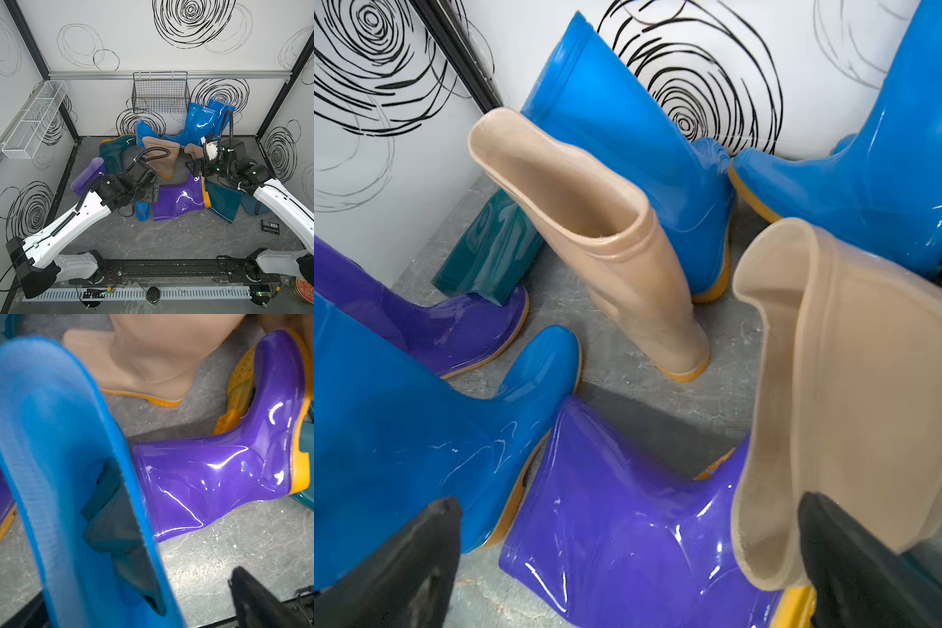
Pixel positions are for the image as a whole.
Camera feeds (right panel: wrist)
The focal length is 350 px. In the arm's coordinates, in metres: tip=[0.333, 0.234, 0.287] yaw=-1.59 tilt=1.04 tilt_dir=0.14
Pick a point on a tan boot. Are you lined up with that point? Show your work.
Tan boot: at (900, 381)
Where the gripper would land, going straight down: (699, 535)
Error right in the picture ~ 0.112 m
Error up in the picture ~ 0.058 m
Picture right, in the arm's axes = (cos(yaw), sin(yaw)) = (cos(-1.59), sin(-1.59)) = (-0.019, -1.000)
Picture up, in the arm's axes = (-sin(yaw), cos(yaw)) = (1.000, -0.019)
Move = error right * picture right + error up * picture up = 0.112 * (-0.019, -1.000) + 0.058 * (1.000, -0.019) = (0.056, -0.113) m
New position = tip + move = (0.333, 0.234) + (0.056, -0.113) = (0.389, 0.121) m
Distance to move = sqrt(0.056**2 + (-0.113)**2) = 0.126 m
Lined up (within 0.02 m)? 0.126 >= 0.02, so no
